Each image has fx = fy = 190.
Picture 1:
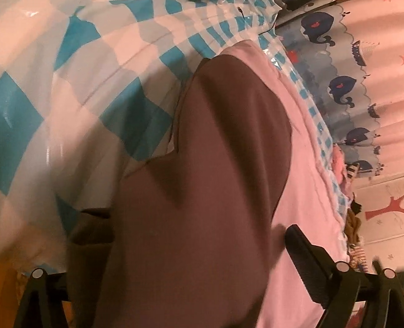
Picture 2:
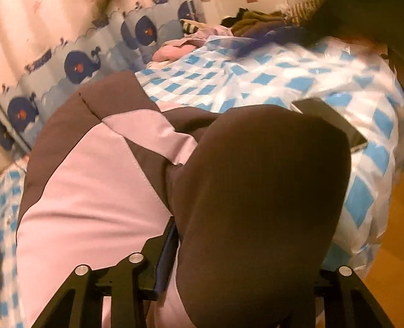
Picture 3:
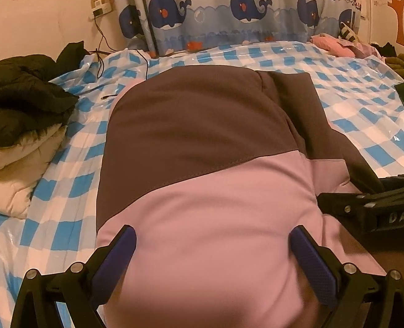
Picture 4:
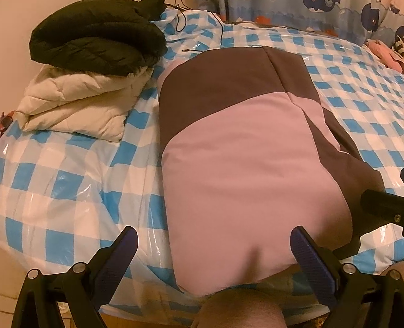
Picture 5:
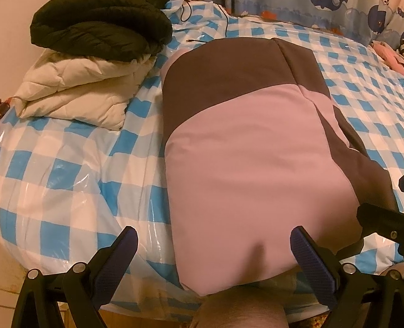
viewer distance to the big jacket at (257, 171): 16.8 centimeters
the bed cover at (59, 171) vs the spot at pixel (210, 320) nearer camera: the spot at pixel (210, 320)
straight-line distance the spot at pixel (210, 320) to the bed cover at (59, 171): 32.3 centimeters
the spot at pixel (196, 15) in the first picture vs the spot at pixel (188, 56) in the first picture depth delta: 5.2 centimeters
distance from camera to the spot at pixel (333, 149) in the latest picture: 17.6 centimeters
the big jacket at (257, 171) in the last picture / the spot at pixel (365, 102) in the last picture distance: 61.1 centimeters
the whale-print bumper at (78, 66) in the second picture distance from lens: 84.5 centimeters
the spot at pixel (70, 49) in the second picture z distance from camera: 76.5 centimeters
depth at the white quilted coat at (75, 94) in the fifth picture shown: 30.4 centimeters
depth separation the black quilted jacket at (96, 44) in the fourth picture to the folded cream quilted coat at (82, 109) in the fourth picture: 7.1 centimeters
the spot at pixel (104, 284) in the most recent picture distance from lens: 6.6 centimeters
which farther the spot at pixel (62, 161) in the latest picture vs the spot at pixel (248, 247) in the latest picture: the spot at pixel (62, 161) in the latest picture
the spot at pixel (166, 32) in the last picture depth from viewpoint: 33.0 centimeters
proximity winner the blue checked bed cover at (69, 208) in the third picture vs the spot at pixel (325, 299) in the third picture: the spot at pixel (325, 299) in the third picture
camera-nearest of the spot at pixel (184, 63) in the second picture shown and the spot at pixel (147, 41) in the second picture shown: the spot at pixel (184, 63) in the second picture shown
